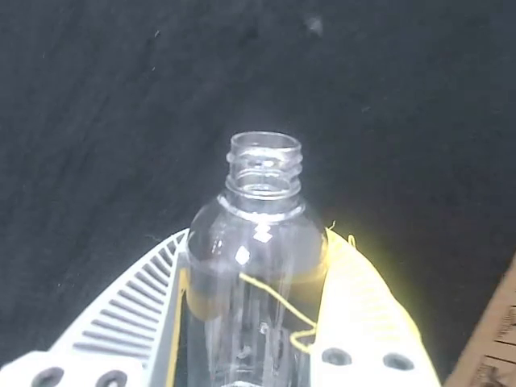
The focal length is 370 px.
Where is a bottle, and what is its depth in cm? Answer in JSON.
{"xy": [259, 230], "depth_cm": 10.5}
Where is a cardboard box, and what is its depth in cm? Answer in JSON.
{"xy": [486, 364], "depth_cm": 18.0}
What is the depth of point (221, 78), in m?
0.207
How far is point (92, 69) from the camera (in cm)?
19.8
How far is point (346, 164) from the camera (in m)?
0.208
